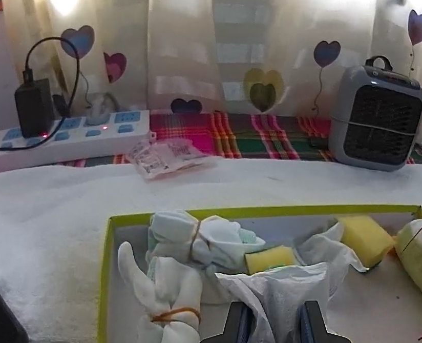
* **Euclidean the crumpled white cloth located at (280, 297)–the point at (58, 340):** 15.3 cm
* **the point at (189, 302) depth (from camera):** 16.5 cm
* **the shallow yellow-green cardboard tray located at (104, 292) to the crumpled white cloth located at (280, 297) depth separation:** 5.3 cm
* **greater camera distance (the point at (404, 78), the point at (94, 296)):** The point at (404, 78)
